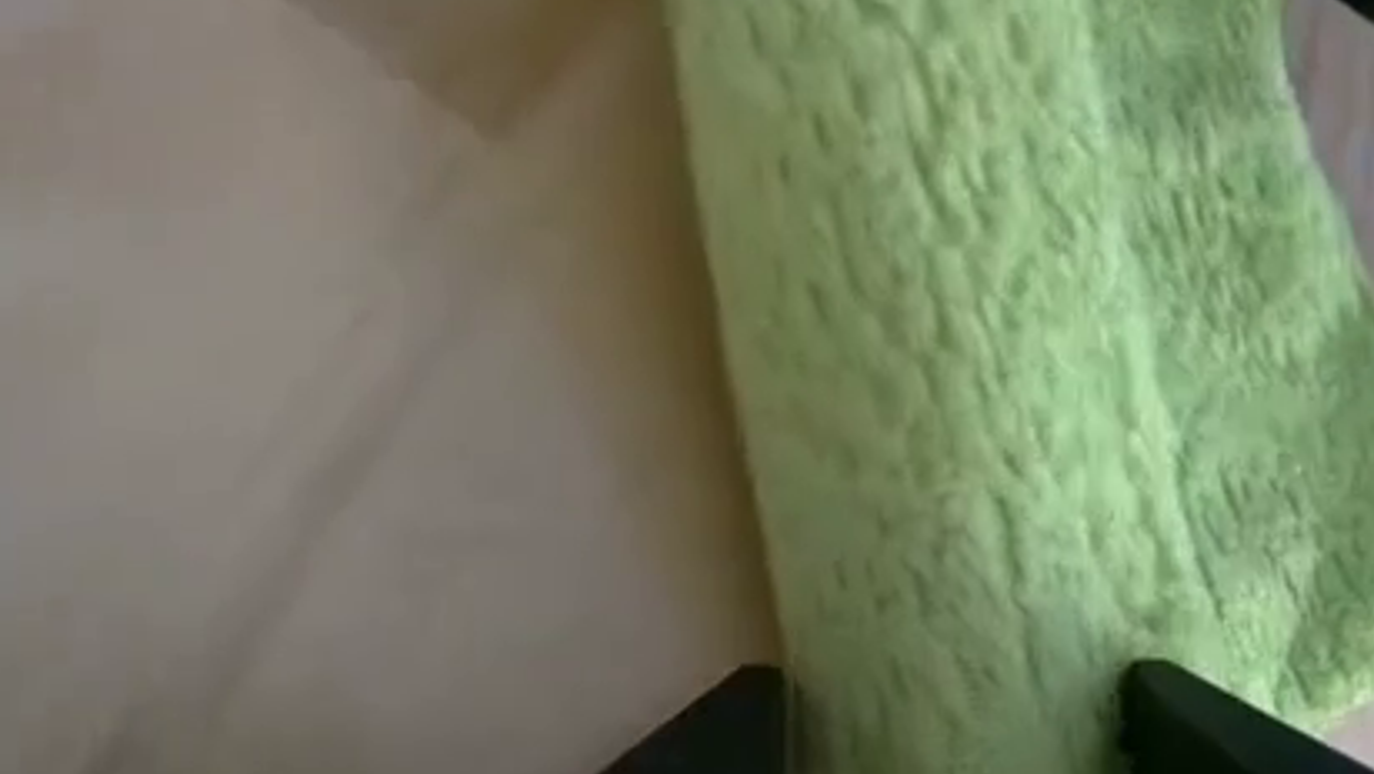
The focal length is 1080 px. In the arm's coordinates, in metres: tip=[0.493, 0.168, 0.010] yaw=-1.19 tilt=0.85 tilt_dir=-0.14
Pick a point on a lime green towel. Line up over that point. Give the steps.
Lime green towel: at (1108, 448)
Where the gripper would land: (952, 709)
Error right in the picture ≈ 0.010 m
Error up in the picture ≈ 0.026 m
Picture right, in the arm's axes = (cos(yaw), sin(yaw)) = (cos(-1.19), sin(-1.19)) = (0.372, -0.928)
Picture up, in the arm's axes = (-sin(yaw), cos(yaw)) = (0.928, 0.372)
Move = error right * picture right + error up * picture up = 0.010 * (0.372, -0.928) + 0.026 * (0.928, 0.372) = (0.028, 0.000) m
New position = tip + move = (0.493, 0.168) + (0.028, 0.000) = (0.521, 0.168) m
Length of the move = sqrt(0.028^2 + 0.000^2) = 0.028 m
Already lined up (within 0.02 m)? 0.028 >= 0.02, so no
